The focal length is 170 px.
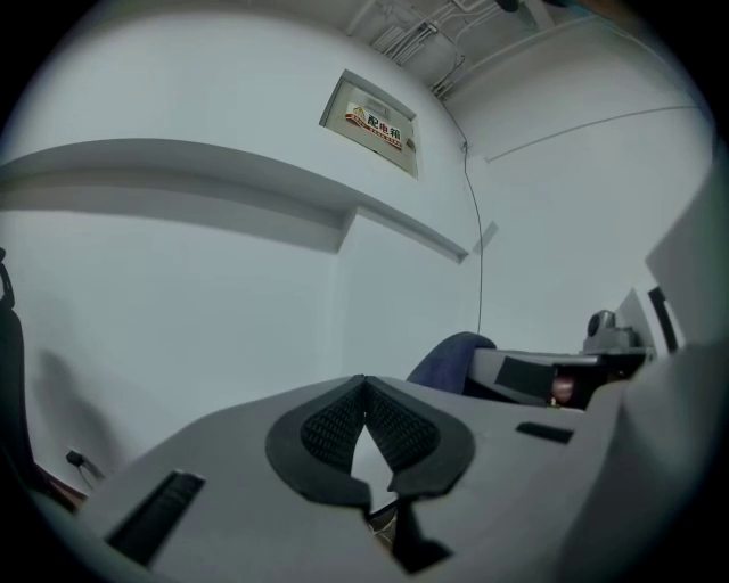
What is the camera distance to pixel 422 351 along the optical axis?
2.204 ft

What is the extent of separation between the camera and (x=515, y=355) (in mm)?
83

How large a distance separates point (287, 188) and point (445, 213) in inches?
26.14

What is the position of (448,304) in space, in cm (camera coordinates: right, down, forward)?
(40.8, 6.6, 78.4)

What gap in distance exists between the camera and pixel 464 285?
2.864 ft

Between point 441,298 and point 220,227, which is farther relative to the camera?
point 441,298

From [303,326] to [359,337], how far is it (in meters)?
0.182

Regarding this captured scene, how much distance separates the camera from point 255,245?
45.6 cm

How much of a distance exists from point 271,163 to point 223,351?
52.8 cm

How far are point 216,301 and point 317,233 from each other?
0.375 m

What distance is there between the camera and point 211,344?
1.240 ft

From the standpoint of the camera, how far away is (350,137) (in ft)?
1.677

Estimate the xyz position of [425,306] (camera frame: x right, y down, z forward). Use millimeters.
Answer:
(253, 65, 686)

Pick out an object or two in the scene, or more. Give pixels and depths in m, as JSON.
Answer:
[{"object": "cloth", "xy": [452, 358], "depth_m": 0.110}]

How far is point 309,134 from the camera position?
0.380 m

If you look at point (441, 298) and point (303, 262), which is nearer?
point (303, 262)

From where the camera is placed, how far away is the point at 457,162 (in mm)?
867
